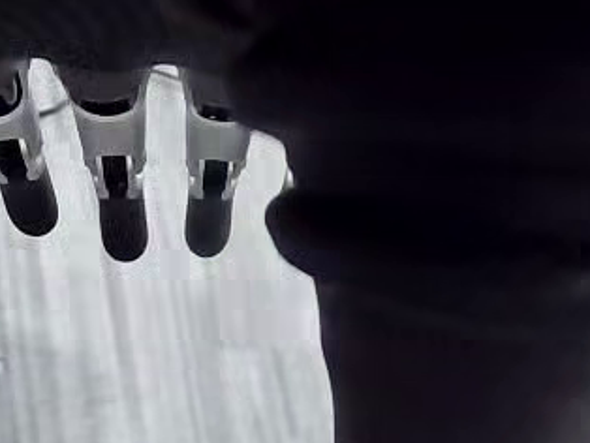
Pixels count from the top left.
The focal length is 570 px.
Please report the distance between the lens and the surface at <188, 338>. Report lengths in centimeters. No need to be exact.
78 centimeters
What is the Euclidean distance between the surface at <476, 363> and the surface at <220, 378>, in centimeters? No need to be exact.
78 centimeters
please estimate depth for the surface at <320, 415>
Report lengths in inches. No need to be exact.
36 inches
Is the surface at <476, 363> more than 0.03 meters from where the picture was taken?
Yes
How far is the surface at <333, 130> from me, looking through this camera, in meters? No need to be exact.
0.06 meters
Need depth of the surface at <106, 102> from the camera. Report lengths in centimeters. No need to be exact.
14 centimeters
